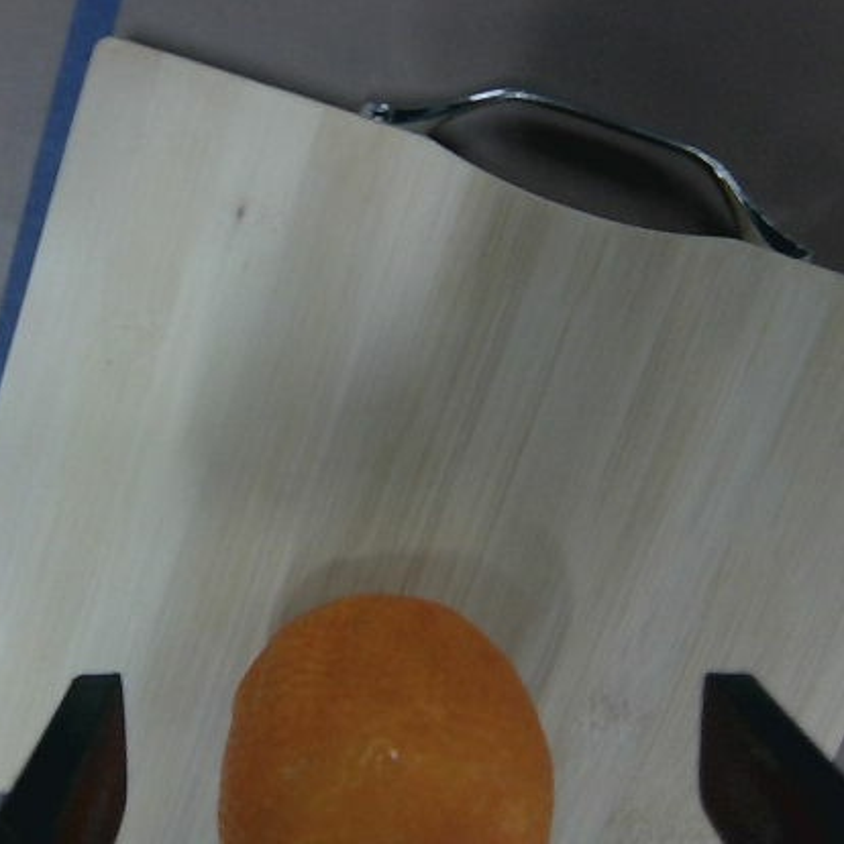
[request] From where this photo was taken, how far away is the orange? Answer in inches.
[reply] About 7 in.
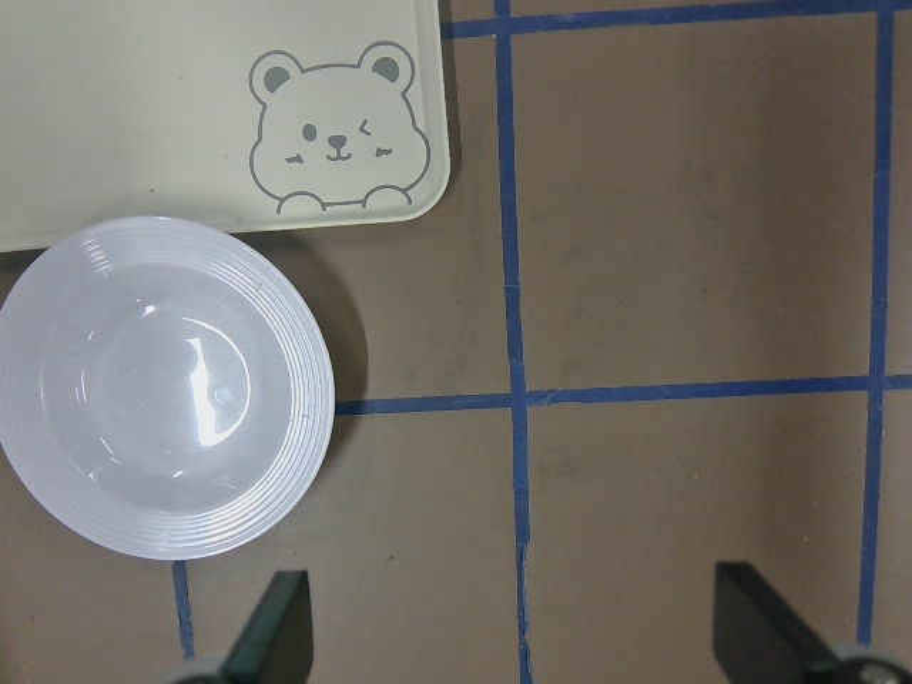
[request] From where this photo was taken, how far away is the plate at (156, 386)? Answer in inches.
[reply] About 18 in.
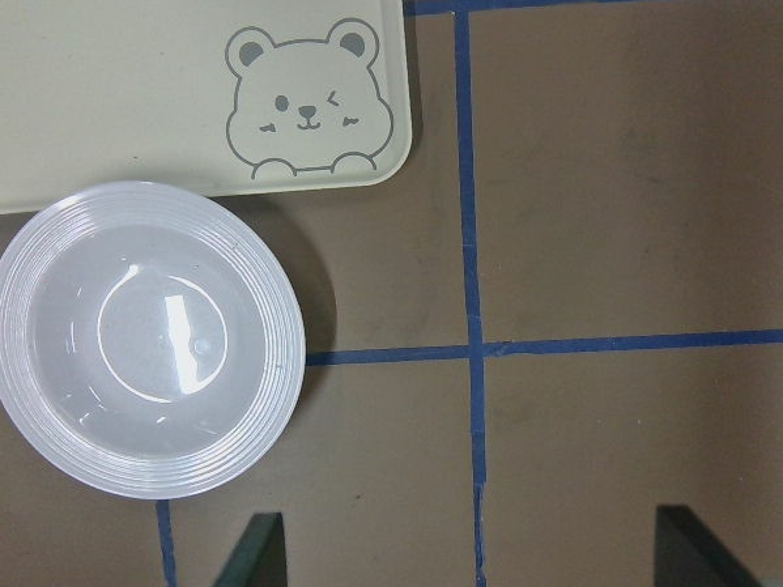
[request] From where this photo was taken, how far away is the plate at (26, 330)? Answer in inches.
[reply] About 17 in.
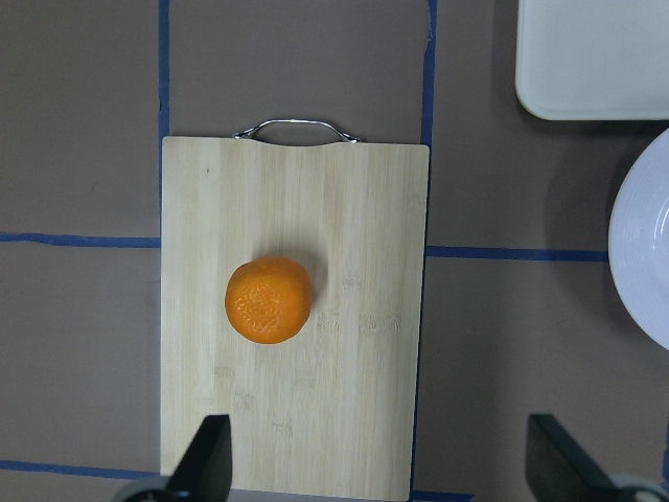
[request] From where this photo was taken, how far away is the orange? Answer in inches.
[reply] About 15 in.
